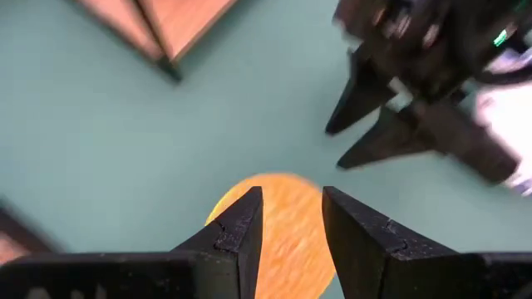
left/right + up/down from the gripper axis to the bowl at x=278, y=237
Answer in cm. Left by 0.1 cm, down by 10.4 cm.
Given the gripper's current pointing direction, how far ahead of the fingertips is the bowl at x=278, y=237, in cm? Roughly 11.1 cm.
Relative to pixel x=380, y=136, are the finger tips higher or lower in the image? Lower.
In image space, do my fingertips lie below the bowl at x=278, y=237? No.
